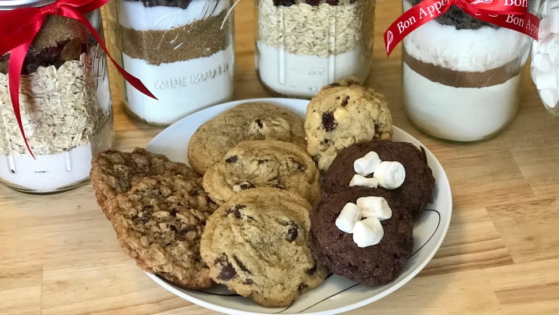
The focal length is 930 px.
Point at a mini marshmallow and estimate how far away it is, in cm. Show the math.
Position in the image: (374, 208)
Edges: (357, 202), (391, 213)
Size in the image = sqrt((391 - 357)^2 + (213 - 202)^2) = 36 px
Actual size: about 2.3 cm
Depth = focal length * actual size / size in the image = 930 * 2.3 / 36 = 59.4 cm
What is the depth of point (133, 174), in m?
0.66
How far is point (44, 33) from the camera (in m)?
0.62
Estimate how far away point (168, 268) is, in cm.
58.6
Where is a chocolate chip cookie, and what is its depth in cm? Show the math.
Position in the image: (262, 246)
Edges: (224, 204), (303, 292)
Size in the image = sqrt((303 - 224)^2 + (292 - 204)^2) = 118 px
Actual size: about 7.6 cm
Depth = focal length * actual size / size in the image = 930 * 7.6 / 118 = 59.9 cm
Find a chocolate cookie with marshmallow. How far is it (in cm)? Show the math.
Position in the image: (383, 173)
Edges: (332, 163), (434, 182)
Size in the image = sqrt((434 - 332)^2 + (182 - 163)^2) = 104 px
Actual size: about 7.1 cm
Depth = focal length * actual size / size in the image = 930 * 7.1 / 104 = 63.5 cm
